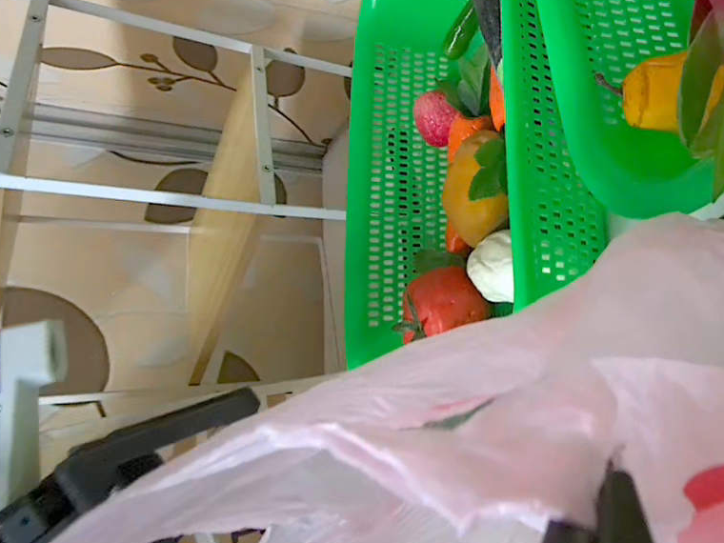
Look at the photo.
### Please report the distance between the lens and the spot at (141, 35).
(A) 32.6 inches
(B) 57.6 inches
A

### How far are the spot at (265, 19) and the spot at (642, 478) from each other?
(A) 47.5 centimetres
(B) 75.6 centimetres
B

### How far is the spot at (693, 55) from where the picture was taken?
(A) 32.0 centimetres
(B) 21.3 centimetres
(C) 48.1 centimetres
B

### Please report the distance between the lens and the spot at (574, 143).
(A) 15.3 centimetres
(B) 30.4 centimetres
B

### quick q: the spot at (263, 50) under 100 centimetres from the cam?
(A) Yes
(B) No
A

